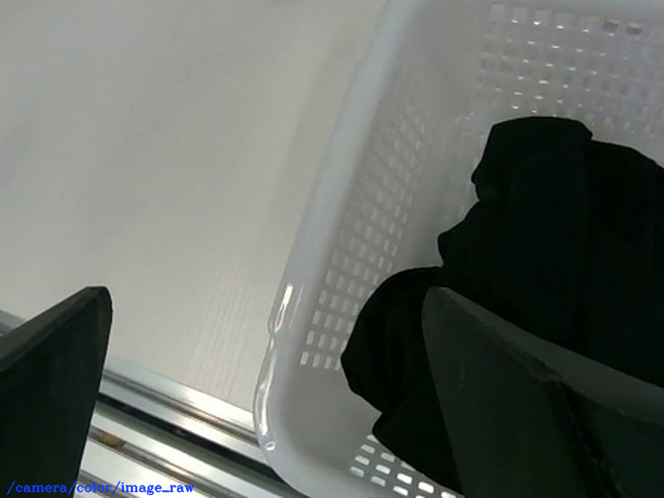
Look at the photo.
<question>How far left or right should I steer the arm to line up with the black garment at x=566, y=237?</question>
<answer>Compared with the fingertips, the black garment at x=566, y=237 sits off to the side by 125 millimetres to the right.</answer>
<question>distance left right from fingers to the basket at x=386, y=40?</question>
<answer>Measured sideways from the fingers, the position of the basket at x=386, y=40 is 59 millimetres to the right.</answer>
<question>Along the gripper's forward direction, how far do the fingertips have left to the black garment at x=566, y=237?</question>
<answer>Along the gripper's pointing direction, the black garment at x=566, y=237 lies ahead of the fingertips by 72 millimetres.</answer>
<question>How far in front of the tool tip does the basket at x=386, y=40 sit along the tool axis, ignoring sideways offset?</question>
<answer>The forward offset of the basket at x=386, y=40 from the gripper's fingertips along the gripper's axis is 177 millimetres.</answer>
